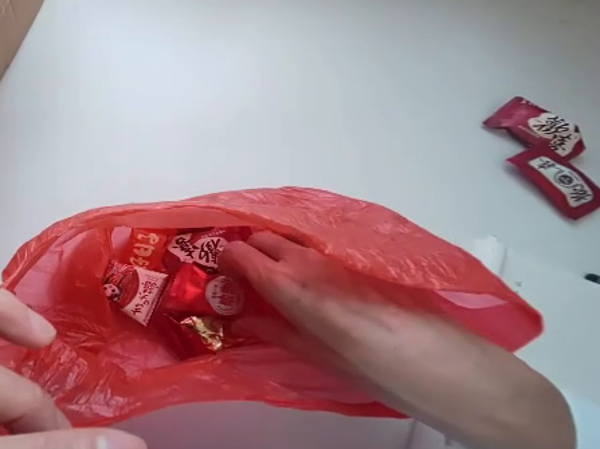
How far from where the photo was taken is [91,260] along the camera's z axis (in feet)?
0.746

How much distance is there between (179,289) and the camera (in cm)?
28.2

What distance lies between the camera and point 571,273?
0.421 meters

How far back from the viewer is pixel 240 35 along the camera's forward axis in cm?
40.4

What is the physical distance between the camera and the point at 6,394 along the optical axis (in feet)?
0.298

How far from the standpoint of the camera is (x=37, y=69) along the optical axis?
0.328 metres

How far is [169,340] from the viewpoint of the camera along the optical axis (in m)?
0.284

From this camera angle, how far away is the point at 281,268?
0.233 meters
